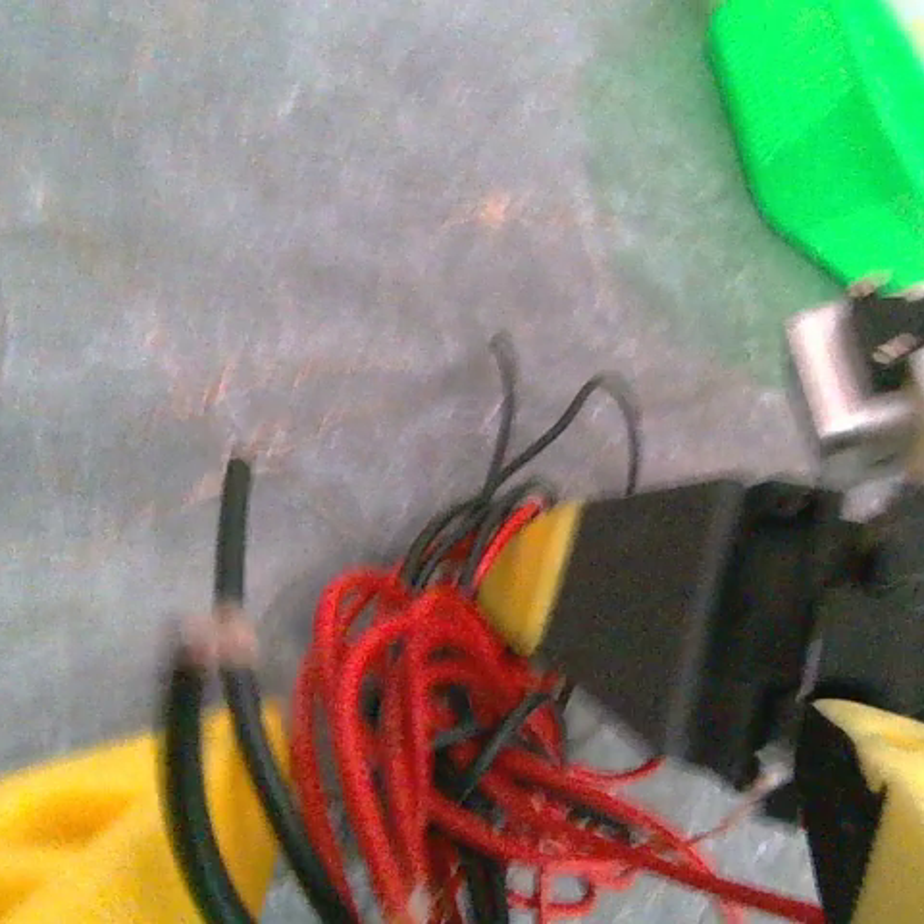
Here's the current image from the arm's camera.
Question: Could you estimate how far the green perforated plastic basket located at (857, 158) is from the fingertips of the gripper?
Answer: 44.6 cm.

